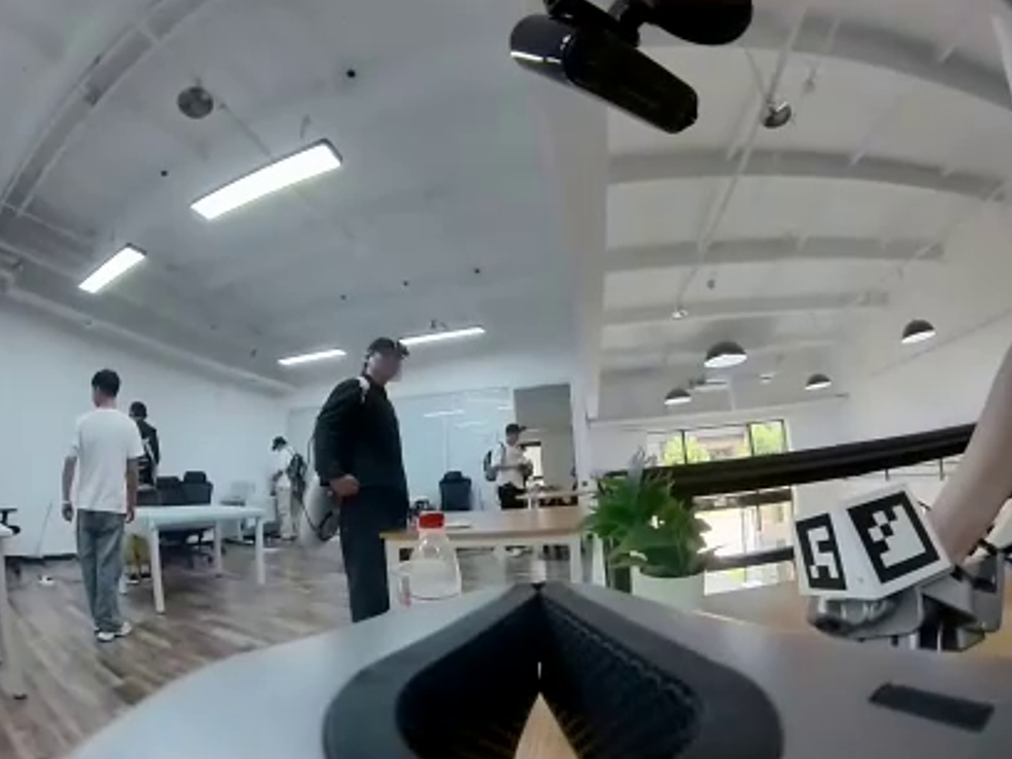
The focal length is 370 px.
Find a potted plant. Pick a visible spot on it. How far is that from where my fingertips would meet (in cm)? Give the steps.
Where the fingertips would meet: at (562, 575), depth ≈ 11.0 cm
Potted plant: at (651, 519), depth ≈ 53.7 cm
Ahead = object depth - fingertip depth = 53.7 - 11.0 = 42.7 cm
Right of the fingertips ≈ 16.4 cm
Down from the fingertips ≈ 12.2 cm
Distance = √(ahead² + right² + down²) = √(42.7² + 16.4² + 12.2²) = 47.3 cm
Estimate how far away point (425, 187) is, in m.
3.209
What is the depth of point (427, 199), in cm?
337.8
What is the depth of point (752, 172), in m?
2.959
